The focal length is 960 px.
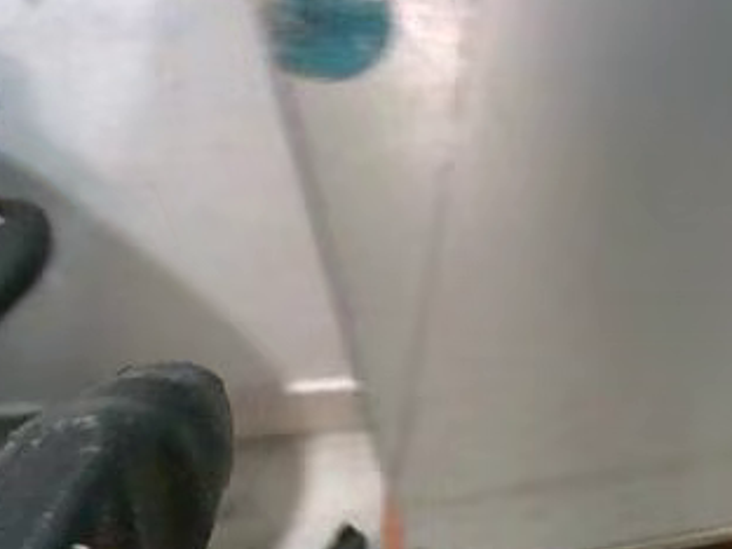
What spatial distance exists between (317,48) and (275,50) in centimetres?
2.9

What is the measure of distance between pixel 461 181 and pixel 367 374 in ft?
0.570

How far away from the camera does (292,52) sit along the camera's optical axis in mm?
578

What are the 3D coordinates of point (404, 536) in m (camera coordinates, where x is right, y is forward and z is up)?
(0.032, 0.793, -0.221)

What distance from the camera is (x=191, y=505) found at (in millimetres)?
89

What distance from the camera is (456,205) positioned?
64.0 centimetres

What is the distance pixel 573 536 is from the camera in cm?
78.4

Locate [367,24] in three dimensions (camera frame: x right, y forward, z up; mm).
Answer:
(2, 571, 144)

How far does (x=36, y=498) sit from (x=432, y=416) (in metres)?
0.681

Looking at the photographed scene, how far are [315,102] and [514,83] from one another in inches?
4.80

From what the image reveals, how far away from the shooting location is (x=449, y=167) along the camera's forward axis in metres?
0.626

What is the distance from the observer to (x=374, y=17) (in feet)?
1.864

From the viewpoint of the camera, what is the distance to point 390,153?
24.34 inches

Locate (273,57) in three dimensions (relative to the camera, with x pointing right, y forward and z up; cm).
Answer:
(-5.4, 59.4, 12.9)

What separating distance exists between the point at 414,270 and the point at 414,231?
3.3cm

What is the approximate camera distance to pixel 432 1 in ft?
1.852

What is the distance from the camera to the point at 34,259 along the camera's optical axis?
1055mm
